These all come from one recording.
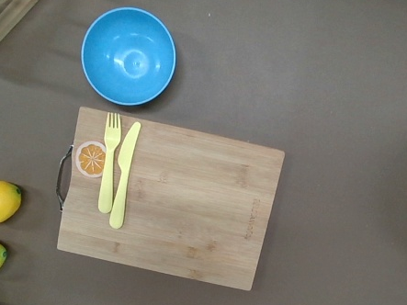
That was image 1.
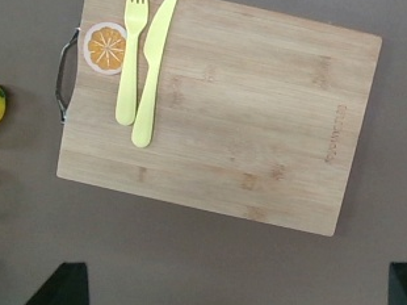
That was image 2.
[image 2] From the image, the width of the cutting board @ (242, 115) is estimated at 322 mm.
